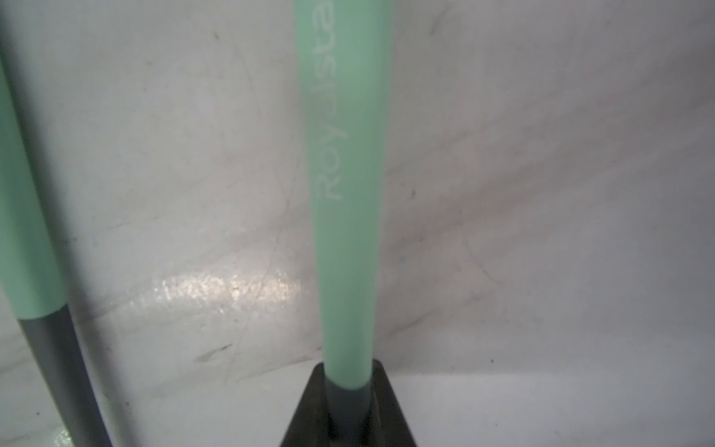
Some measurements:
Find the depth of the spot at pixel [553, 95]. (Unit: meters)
0.069 m
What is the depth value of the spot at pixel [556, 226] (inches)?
3.1 in
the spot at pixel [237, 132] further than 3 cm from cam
yes
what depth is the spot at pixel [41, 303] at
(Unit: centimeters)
8.2 cm
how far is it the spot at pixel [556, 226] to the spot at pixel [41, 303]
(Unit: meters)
0.157 m
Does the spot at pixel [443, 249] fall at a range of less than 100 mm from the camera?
yes
